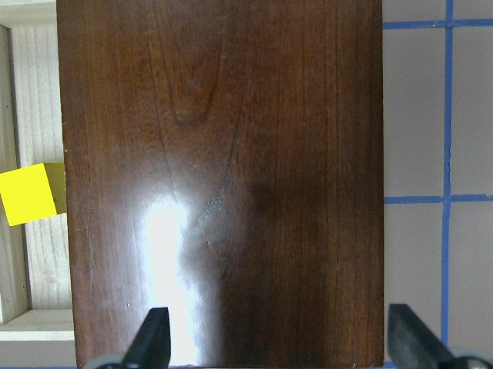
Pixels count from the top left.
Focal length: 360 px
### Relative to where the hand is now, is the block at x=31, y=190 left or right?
left

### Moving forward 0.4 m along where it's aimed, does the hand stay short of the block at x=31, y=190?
nope

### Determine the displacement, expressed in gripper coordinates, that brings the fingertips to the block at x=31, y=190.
left 0.216 m; up 0.034 m; forward 0.175 m

